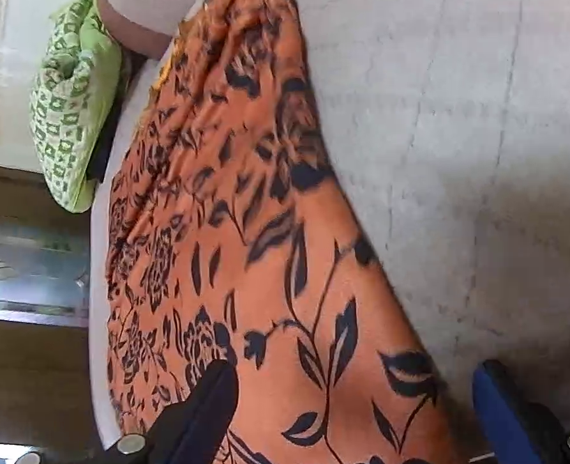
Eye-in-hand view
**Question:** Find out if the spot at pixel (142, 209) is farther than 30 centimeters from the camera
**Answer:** Yes.

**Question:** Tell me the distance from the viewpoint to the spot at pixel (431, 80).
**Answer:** About 5.3 inches.

